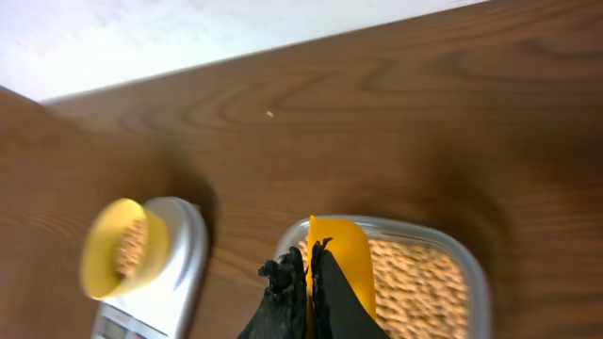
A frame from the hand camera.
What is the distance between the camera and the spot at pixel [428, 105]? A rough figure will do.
It's roughly 13 inches from the lens.
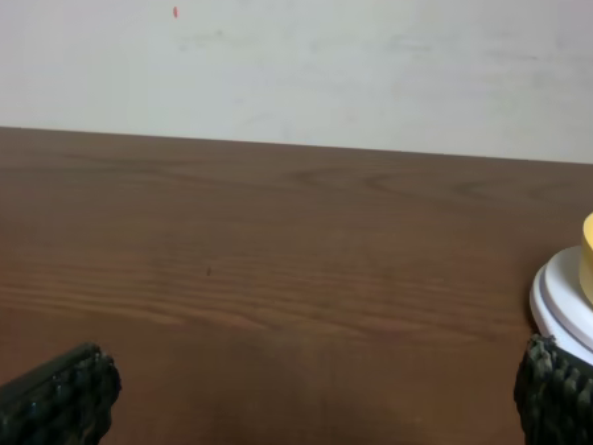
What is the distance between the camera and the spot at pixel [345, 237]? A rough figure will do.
It's roughly 17 inches from the lens.
